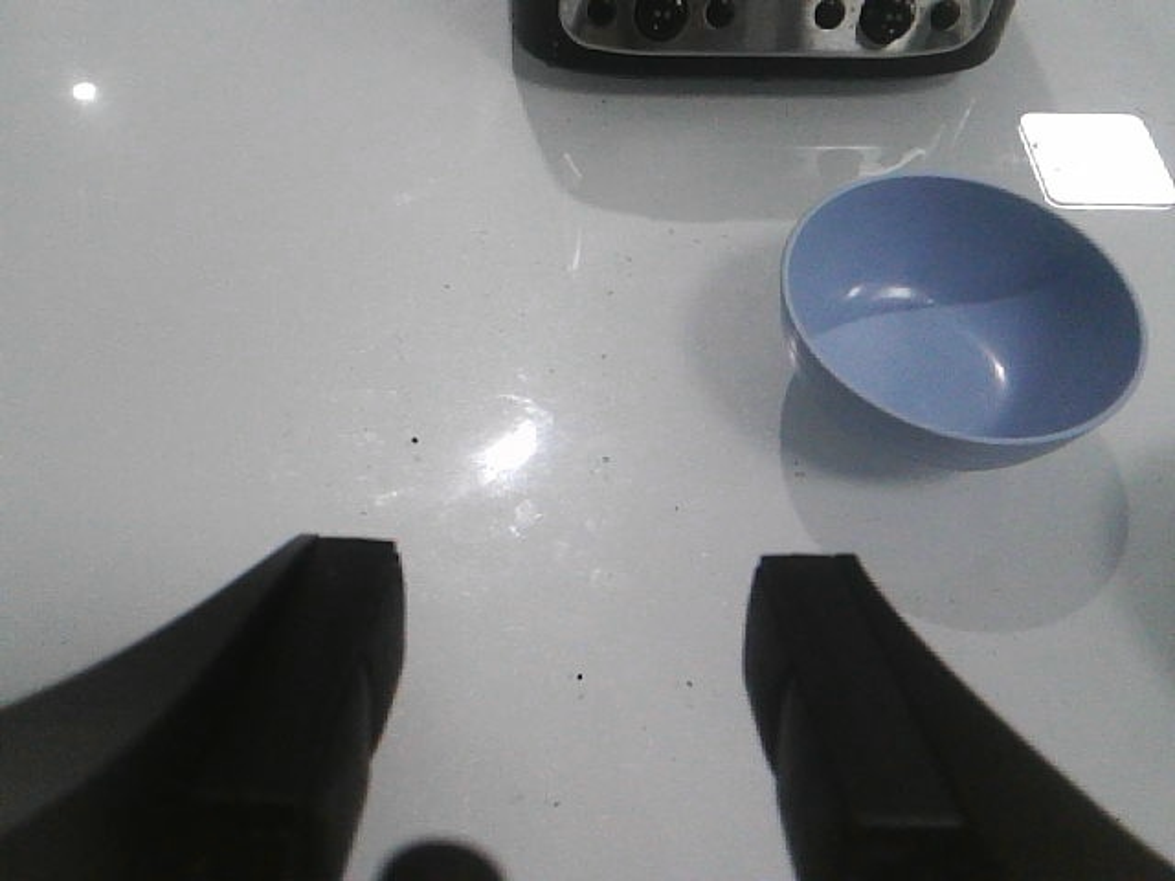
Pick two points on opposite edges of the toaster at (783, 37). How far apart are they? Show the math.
Physical size ≈ 25.0 cm
Opposite edges: (518, 37), (999, 37)
Apparent size = 999 - 518 = 481 px
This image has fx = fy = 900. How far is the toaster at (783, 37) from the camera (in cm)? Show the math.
Depth = focal length · physical size / apparent size = 900 · 25.0 / 481 = 46.8 cm
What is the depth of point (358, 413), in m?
0.371
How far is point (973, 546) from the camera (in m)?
0.345
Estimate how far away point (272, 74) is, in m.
0.495
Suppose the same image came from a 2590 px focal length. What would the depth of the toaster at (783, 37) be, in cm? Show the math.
Depth = focal length · physical size / apparent size = 2590 · 25.0 / 481 = 134.6 cm
